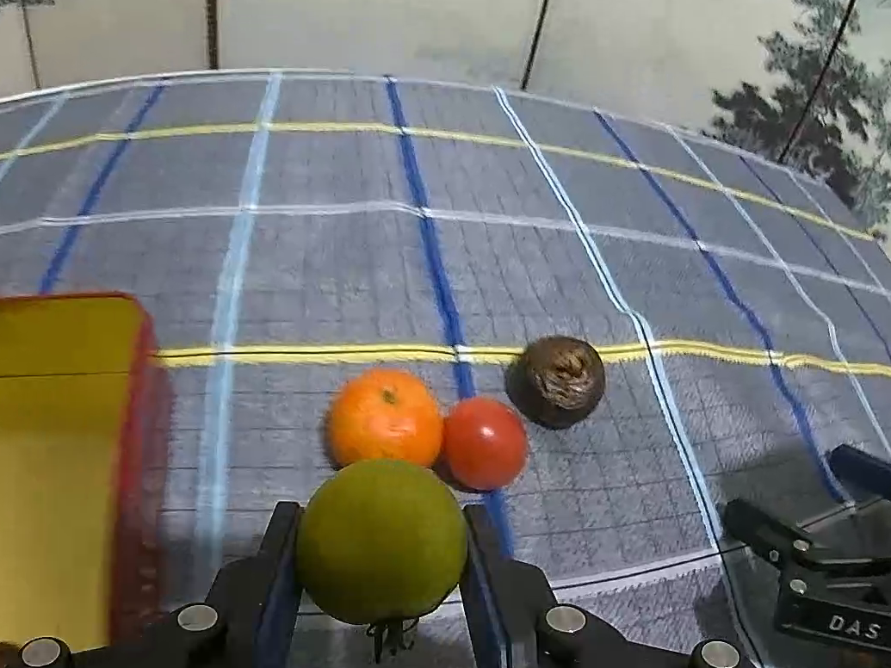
Q: Someone says the green tomato at (x=381, y=540) is farther from the camera than the red tomato at (x=485, y=443). Are they right?
A: yes
B: no
A: B: no
Q: Adding atmospheric haze in post, where far objects fade toward gray, which of the green tomato at (x=381, y=540) or the red tomato at (x=485, y=443) would keep more of its original color?
A: the green tomato
B: the red tomato
A: A: the green tomato
